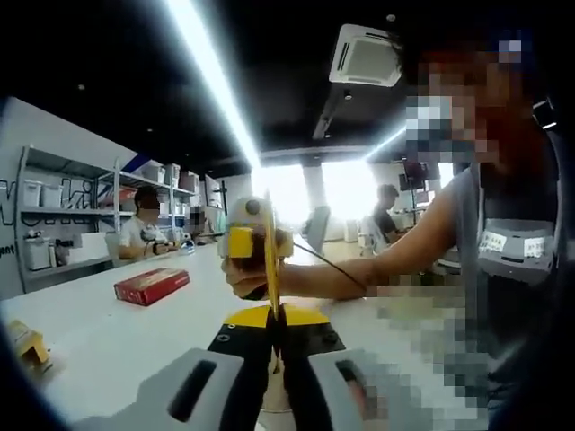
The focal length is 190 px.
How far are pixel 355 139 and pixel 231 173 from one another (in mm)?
3499

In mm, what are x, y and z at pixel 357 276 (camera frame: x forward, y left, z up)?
(344, -147, -114)

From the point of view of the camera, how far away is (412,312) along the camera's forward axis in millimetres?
235

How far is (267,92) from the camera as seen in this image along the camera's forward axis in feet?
7.925

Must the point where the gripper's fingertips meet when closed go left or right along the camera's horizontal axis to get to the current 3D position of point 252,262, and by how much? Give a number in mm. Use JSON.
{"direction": "left", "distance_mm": 38}

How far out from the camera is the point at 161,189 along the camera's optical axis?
2.898 metres

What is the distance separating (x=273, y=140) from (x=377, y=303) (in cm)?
436.9

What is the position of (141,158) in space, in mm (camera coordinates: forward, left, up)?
(2724, 2658, 1122)

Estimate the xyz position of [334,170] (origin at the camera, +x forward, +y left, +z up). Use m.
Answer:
(4.906, -1.400, 1.297)

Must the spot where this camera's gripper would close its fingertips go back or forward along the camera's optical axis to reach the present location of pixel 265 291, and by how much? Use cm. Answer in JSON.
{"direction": "forward", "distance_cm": 13.4}

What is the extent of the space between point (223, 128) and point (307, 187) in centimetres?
262.2

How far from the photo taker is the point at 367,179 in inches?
188.35

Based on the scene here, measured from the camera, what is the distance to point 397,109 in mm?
2769

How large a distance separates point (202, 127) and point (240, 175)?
227.7 centimetres

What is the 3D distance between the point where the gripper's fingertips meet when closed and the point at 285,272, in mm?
189

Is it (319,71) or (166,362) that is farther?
(319,71)

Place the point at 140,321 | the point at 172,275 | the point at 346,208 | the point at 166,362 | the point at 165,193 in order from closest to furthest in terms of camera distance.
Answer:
1. the point at 166,362
2. the point at 140,321
3. the point at 172,275
4. the point at 165,193
5. the point at 346,208

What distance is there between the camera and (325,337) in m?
0.072

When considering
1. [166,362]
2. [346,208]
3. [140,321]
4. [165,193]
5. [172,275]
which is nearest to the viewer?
[166,362]

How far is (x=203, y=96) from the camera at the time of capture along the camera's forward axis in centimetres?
213.4

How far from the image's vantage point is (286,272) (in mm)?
310

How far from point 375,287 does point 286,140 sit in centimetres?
440.4

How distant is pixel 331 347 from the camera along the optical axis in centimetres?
6.5

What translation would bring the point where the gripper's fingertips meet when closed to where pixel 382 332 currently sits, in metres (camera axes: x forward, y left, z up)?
(0.091, -0.149, -0.119)

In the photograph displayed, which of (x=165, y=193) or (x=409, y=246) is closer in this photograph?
(x=409, y=246)

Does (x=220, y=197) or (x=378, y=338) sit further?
(x=220, y=197)

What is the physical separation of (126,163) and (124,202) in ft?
2.903
